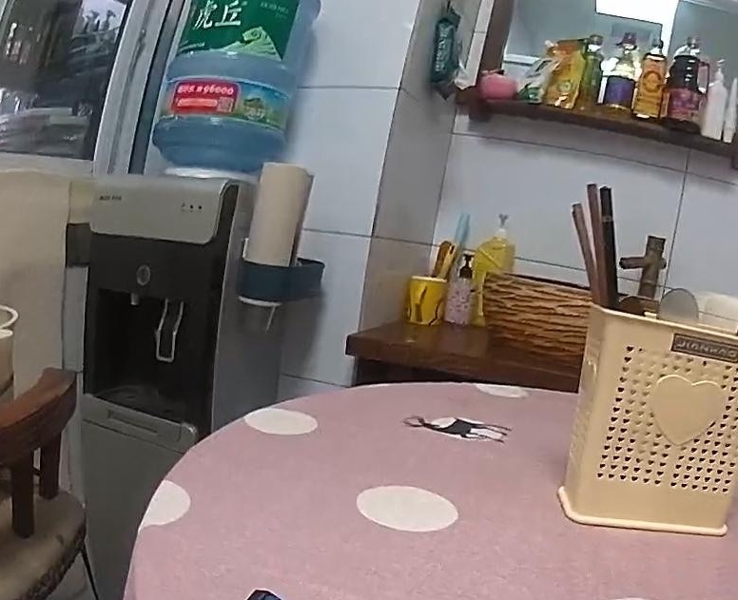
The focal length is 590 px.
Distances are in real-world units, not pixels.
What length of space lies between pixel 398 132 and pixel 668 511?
954 millimetres

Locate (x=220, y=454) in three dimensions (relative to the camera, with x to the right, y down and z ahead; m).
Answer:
(-0.125, 0.118, 0.455)

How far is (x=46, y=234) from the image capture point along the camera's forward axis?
3.165ft

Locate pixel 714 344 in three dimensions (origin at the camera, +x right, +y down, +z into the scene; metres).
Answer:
(0.233, 0.024, 0.347)

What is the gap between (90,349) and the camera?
105.0 centimetres

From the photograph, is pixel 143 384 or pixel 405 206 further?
pixel 405 206

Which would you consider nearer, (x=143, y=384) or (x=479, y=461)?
(x=479, y=461)

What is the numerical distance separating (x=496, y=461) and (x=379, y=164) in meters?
0.759

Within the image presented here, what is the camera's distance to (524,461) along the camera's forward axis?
49.9 centimetres

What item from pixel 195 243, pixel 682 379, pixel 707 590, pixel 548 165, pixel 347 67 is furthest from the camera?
pixel 548 165

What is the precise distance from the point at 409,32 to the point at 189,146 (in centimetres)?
47.0

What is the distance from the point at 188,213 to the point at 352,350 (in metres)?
0.395

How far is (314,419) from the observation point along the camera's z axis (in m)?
0.566

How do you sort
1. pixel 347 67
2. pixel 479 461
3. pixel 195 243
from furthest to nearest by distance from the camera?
pixel 347 67 → pixel 195 243 → pixel 479 461

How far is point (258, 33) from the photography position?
38.46 inches

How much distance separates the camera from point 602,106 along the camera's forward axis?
49.96 inches

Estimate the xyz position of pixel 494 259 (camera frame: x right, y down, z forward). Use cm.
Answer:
(29.4, -10.0, 137.6)

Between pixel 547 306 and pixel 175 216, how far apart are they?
0.664 meters

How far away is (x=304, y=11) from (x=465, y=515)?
99.2 centimetres

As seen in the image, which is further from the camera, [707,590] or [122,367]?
[122,367]

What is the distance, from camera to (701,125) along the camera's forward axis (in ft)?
3.820

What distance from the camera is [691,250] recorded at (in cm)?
127.1

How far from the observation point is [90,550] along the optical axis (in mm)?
1096
